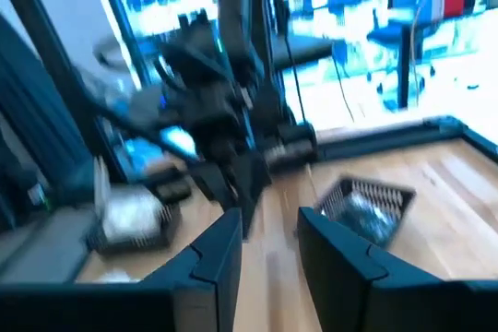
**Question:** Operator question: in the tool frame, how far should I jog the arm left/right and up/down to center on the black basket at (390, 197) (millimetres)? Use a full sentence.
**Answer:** In the gripper frame, pointing the fingers straight at the black basket at (390, 197) calls for a shift of 202 mm to the right and 143 mm down.

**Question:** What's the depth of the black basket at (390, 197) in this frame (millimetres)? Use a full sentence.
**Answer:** In camera coordinates, the black basket at (390, 197) has a depth of 442 mm.

